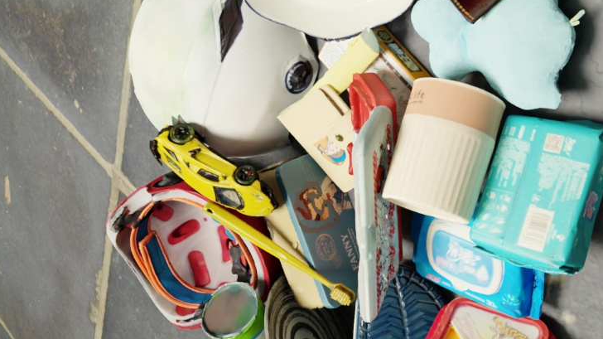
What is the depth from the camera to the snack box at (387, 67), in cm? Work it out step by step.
Opposite edges: (320, 45), (406, 105)
True size parallel to the image plane ≈ 10.5 cm
Apparent size = √((406 - 320)² + (105 - 45)²) = 105 px
Focal length ≈ 760 px
Distance from the camera = focal length · true size / apparent size = 760 · 10.5 / 105 = 76.0 cm
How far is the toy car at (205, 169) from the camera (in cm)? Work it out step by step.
Opposite edges: (157, 135), (273, 210)
True size parallel to the image plane ≈ 14.7 cm
Apparent size = √((273 - 157)² + (210 - 135)²) = 138 px
Distance from the camera = focal length · true size / apparent size = 760 · 14.7 / 138 = 81.0 cm
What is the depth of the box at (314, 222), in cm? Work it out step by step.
Opposite edges: (302, 156), (321, 308)
True size parallel to the image plane ≈ 17.4 cm
Apparent size = √((321 - 302)² + (308 - 156)²) = 153 px
Distance from the camera = focal length · true size / apparent size = 760 · 17.4 / 153 = 86.4 cm
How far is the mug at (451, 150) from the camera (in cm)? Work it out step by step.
Opposite edges: (462, 82), (425, 214)
True size parallel to the image plane ≈ 12.0 cm
Apparent size = √((462 - 425)² + (214 - 82)²) = 137 px
Distance from the camera = focal length · true size / apparent size = 760 · 12.0 / 137 = 66.6 cm
